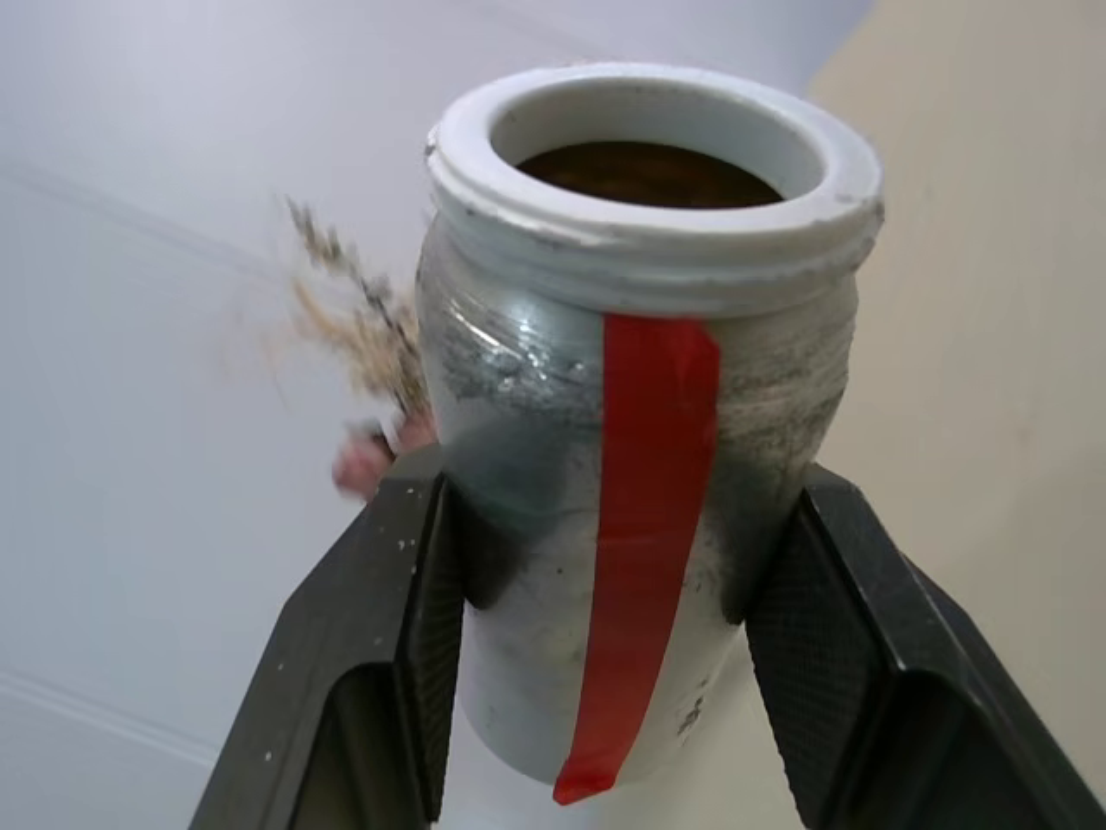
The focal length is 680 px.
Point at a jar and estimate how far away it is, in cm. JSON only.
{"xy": [536, 263], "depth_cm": 5.6}
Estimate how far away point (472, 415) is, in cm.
6.6
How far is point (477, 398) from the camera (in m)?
0.064
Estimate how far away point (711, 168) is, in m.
0.074
